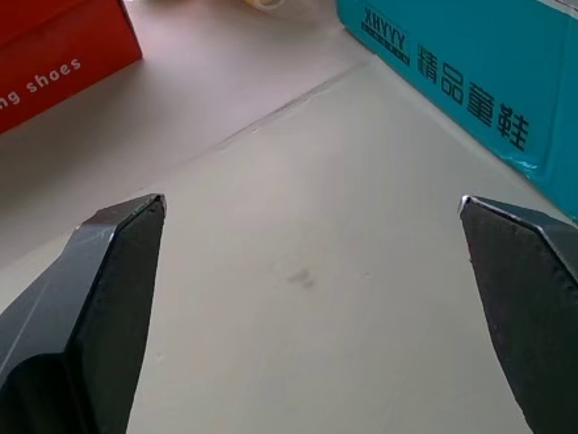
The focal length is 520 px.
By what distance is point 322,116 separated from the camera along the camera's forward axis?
1.039 ft

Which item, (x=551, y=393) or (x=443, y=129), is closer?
(x=551, y=393)

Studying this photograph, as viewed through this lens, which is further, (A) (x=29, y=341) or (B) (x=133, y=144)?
(B) (x=133, y=144)

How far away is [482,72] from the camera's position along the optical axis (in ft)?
0.805

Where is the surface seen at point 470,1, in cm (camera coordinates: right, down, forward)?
(8.2, -9.7, 22.9)

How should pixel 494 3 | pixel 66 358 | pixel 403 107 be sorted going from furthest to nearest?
pixel 403 107 > pixel 494 3 > pixel 66 358

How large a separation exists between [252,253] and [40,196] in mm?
158

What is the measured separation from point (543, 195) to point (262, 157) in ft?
0.489

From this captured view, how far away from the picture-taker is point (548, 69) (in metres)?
0.206

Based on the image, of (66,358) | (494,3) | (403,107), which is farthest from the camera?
(403,107)

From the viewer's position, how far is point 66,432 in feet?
0.214

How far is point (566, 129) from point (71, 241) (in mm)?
204

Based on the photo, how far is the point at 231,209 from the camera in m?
0.282

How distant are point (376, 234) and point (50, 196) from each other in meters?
0.206

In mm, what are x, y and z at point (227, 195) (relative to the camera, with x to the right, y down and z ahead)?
(-34, -12, 289)

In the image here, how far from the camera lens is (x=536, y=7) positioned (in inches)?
7.75

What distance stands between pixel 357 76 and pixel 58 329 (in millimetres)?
299

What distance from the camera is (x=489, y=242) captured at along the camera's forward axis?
96 millimetres

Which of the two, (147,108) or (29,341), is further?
(147,108)

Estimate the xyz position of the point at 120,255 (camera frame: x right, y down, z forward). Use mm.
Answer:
(-25, 6, 75)

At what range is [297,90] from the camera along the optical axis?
0.338 meters

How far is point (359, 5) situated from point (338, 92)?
61 millimetres

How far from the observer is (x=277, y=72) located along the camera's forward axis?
355 millimetres
